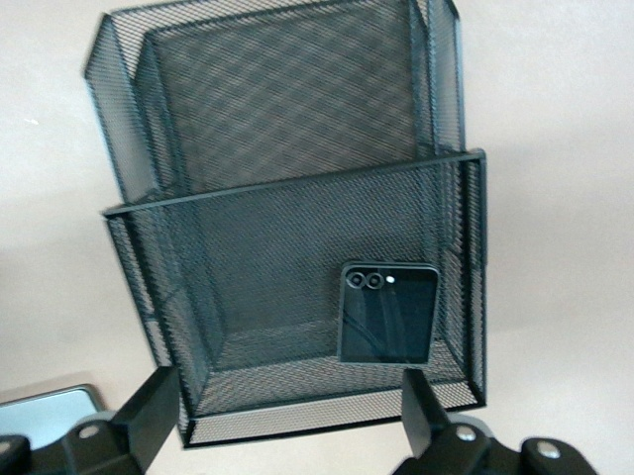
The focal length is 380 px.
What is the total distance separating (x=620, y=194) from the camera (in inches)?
16.20

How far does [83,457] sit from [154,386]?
3.6 cm

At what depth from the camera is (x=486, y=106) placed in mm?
380

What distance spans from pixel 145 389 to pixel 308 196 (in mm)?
290

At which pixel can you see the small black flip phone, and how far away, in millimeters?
[389, 315], 286 millimeters

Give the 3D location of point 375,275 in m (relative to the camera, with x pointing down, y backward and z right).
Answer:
(0.027, -0.279, 0.041)

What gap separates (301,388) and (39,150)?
0.346m

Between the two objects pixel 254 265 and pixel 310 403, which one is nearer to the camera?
pixel 310 403

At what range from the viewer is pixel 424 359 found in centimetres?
29.5

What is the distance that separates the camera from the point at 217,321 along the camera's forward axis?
428mm

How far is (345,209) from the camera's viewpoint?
1.324ft

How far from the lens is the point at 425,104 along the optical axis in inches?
14.77

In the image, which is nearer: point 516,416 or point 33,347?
point 33,347

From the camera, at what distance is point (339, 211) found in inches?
15.89

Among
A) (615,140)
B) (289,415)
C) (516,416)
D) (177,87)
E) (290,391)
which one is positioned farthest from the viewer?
(516,416)

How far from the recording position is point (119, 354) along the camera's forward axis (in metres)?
0.453

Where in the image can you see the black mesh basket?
[296,184]

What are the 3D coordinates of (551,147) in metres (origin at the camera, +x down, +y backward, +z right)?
(-0.095, -0.394, 0.240)

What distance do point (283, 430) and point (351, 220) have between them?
0.211 metres
